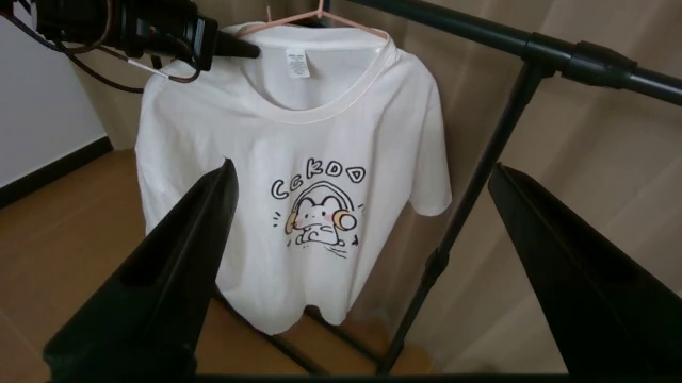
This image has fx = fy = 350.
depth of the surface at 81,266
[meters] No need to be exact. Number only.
1.3
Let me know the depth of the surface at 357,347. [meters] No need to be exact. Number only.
1.2
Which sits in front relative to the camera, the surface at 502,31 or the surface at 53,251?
surface at 502,31
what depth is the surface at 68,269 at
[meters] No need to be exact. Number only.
1.3
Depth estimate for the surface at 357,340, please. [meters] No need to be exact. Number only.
1.2
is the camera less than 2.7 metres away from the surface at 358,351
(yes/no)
Yes.
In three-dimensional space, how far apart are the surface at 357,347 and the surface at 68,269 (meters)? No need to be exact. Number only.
1.1
